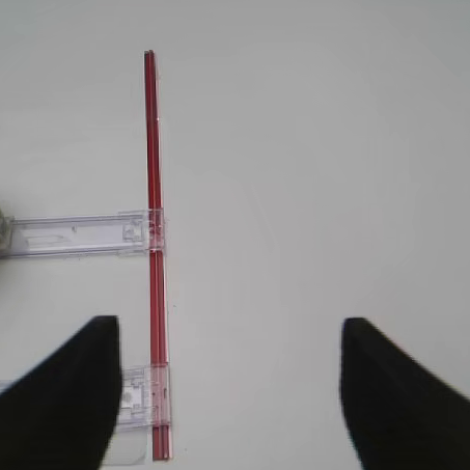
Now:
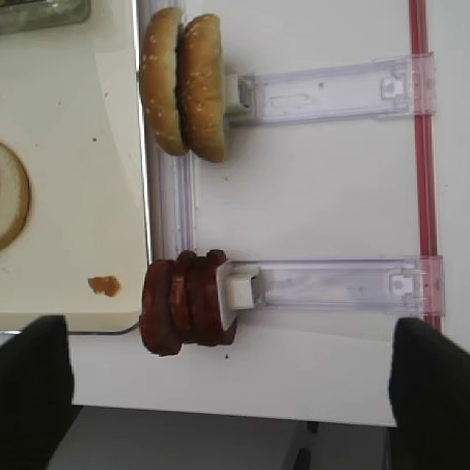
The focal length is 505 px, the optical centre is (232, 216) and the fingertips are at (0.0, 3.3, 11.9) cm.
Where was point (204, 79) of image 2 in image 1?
out of view
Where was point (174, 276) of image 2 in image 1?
out of view
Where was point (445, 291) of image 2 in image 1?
[172, 398]
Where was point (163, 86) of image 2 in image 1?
out of view
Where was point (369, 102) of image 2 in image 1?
[113, 241]
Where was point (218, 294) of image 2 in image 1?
out of view
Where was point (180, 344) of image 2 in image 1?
out of view
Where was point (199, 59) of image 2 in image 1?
out of view
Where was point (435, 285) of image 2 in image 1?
[162, 393]
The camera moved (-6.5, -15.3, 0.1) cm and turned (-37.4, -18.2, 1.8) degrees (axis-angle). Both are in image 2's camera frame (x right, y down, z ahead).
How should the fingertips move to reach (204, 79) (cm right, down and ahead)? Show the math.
Same point in image 1: out of view, so can't triangulate
Depth ≈ 27.7 cm
Right of the camera = (x - centre x) · depth / focal length = (204 - 232) · 27.7 / 505 = -1.5 cm
Down from the camera = (y - centre y) · depth / focal length = (79 - 216) · 27.7 / 505 = -7.5 cm
From the fingertips = (right, down, depth) - fingertips = (-1.5, -7.5, 27.7) - (0.0, 3.3, 11.9) = (-1.5, -10.8, 15.8) cm
Between the fingers? no
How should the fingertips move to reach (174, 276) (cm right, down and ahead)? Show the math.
Same point in image 1: out of view, so can't triangulate
Depth ≈ 31.0 cm
Right of the camera = (x - centre x) · depth / focal length = (174 - 232) · 31.0 / 505 = -3.6 cm
Down from the camera = (y - centre y) · depth / focal length = (276 - 216) · 31.0 / 505 = 3.7 cm
From the fingertips = (right, down, depth) - fingertips = (-3.6, 3.7, 31.0) - (0.0, 3.3, 11.9) = (-3.6, 0.4, 19.1) cm
Between the fingers? no
